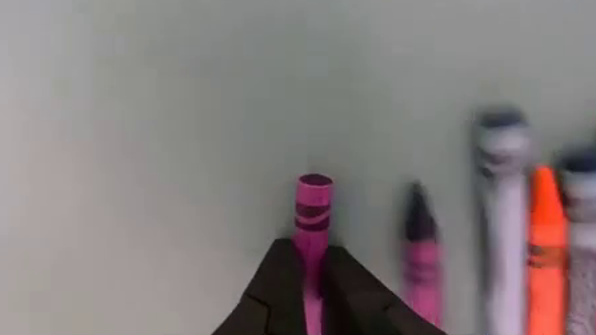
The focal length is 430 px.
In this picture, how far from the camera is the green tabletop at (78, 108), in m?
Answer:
0.100 m.
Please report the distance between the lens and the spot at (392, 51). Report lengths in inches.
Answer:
3.5 in.
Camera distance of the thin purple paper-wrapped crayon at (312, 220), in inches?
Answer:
3.9 in.
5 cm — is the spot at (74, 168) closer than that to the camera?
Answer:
No.
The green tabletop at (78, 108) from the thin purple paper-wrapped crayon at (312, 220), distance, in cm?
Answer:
6.1 cm.
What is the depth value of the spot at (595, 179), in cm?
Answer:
9.2 cm.
